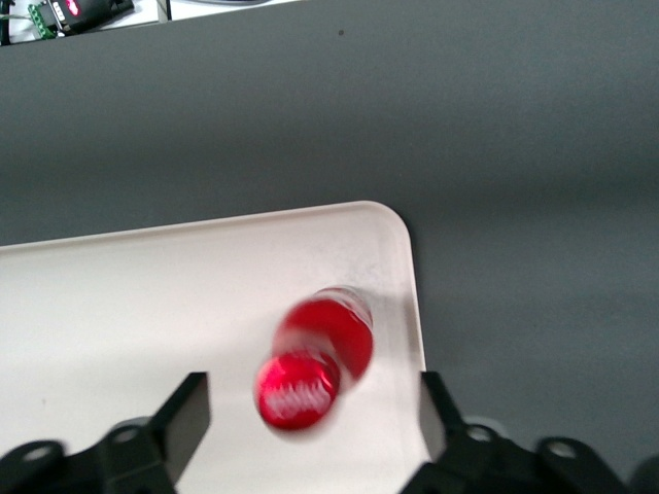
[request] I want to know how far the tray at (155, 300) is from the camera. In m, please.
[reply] approximately 0.313 m
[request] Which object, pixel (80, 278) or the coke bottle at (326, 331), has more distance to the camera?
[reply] pixel (80, 278)
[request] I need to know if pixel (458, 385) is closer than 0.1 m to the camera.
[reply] no
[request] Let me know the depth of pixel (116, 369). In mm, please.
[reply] approximately 311 mm
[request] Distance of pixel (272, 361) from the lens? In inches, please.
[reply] approximately 5.9 in
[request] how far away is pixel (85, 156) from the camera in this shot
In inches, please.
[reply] approximately 12.7 in
